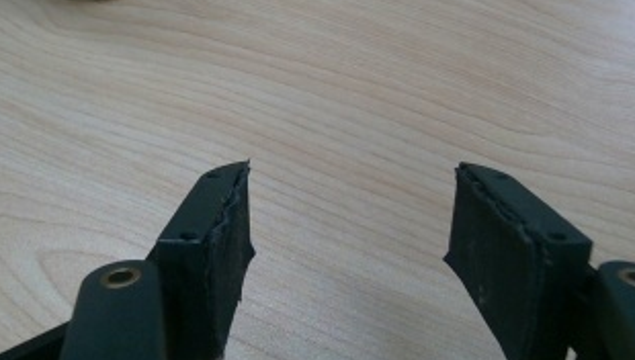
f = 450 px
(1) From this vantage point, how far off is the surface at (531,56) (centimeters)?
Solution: Maybe 20.8 cm.
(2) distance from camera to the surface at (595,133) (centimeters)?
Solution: That's 18.1 cm.
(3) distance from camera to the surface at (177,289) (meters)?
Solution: It's 0.071 m away.
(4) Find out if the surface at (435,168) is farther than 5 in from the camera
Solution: Yes
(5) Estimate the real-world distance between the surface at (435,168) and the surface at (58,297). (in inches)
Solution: It comes to 5.3 in.
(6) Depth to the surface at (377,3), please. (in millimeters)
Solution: It's 229 mm away.
